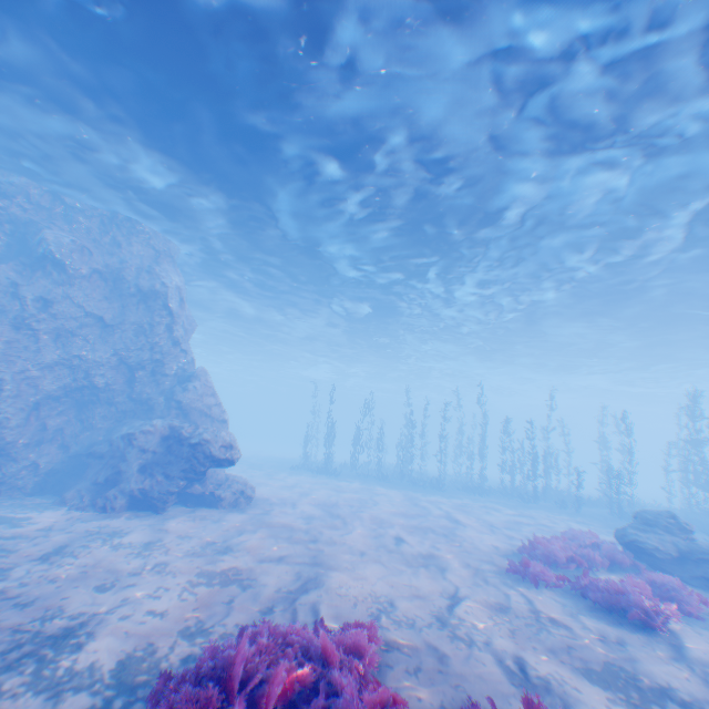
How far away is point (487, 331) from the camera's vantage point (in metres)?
29.4

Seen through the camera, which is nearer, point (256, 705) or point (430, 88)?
point (256, 705)

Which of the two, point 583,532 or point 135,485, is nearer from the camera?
point 135,485

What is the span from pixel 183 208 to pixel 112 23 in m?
7.93

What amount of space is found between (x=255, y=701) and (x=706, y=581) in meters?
13.4

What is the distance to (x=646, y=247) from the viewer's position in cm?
1584

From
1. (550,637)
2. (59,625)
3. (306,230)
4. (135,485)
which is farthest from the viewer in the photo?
(306,230)

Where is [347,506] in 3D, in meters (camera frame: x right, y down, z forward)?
(-0.34, 7.17, 16.69)

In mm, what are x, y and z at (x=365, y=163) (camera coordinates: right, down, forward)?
(374, -6793, 12602)

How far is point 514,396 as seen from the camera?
6209cm

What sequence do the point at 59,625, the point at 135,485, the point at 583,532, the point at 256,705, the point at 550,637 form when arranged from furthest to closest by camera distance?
the point at 583,532, the point at 135,485, the point at 550,637, the point at 59,625, the point at 256,705

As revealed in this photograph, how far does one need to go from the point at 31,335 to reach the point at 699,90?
2277 cm

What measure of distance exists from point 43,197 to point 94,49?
30.7 ft

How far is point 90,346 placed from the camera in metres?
15.2

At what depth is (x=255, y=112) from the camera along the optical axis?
1099 centimetres

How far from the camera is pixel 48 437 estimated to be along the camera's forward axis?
555 inches

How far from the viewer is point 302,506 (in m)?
15.7

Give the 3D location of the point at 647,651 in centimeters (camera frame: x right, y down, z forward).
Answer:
(533, 541, 645)

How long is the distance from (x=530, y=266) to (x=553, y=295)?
4333 millimetres

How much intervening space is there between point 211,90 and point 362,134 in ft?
15.2

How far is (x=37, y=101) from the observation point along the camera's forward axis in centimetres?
1139

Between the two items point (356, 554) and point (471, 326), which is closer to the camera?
point (356, 554)

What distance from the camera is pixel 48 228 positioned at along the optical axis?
15.5 m
